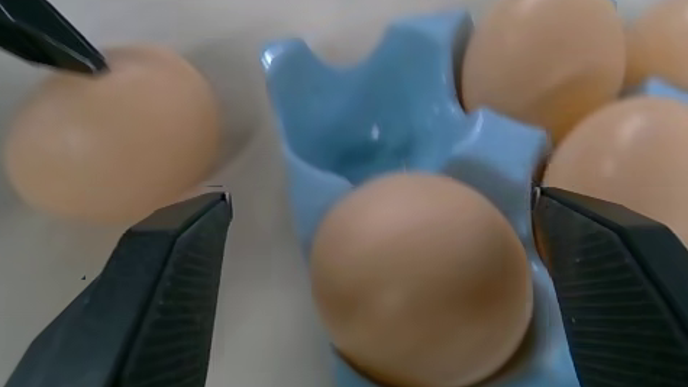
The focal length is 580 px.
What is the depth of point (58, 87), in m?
0.127
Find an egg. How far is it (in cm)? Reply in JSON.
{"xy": [419, 265], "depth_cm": 9.1}
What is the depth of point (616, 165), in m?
0.110
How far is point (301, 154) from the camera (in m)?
0.140
